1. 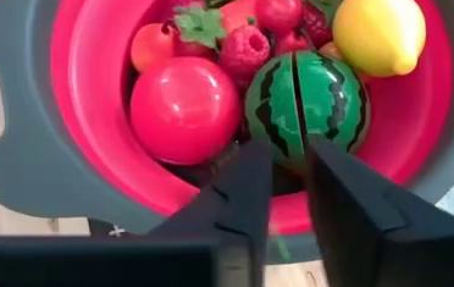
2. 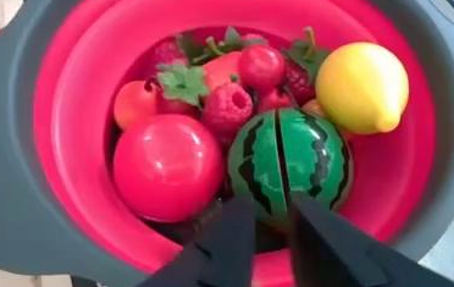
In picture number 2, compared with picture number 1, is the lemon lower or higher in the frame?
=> lower
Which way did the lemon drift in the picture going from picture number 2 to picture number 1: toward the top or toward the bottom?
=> toward the top
